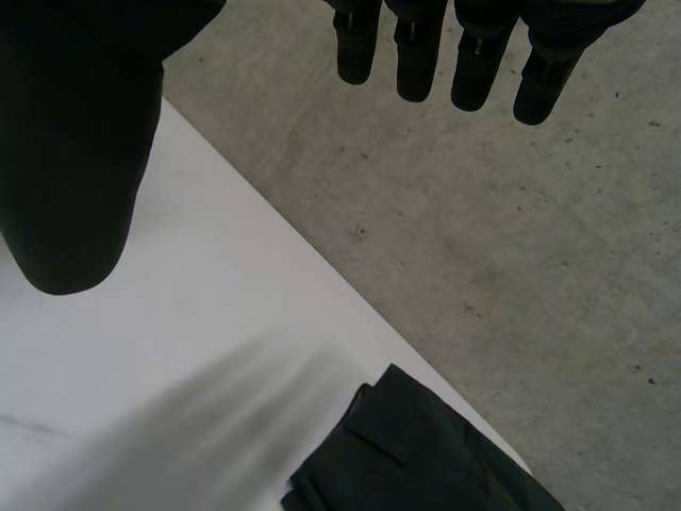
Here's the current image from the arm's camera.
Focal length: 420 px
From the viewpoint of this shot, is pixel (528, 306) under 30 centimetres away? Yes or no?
no
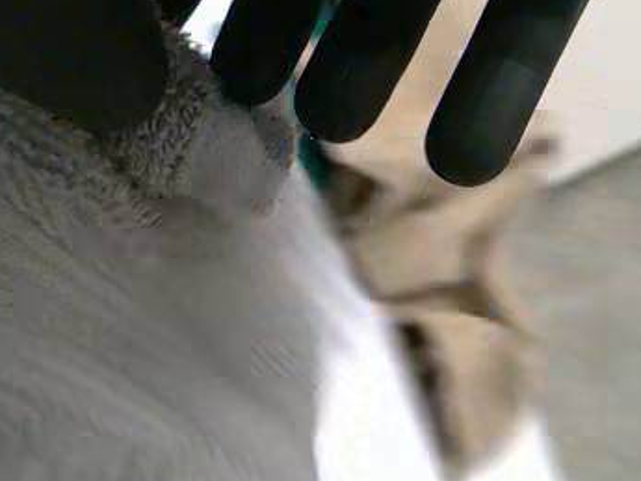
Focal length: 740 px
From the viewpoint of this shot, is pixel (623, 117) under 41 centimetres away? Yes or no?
no
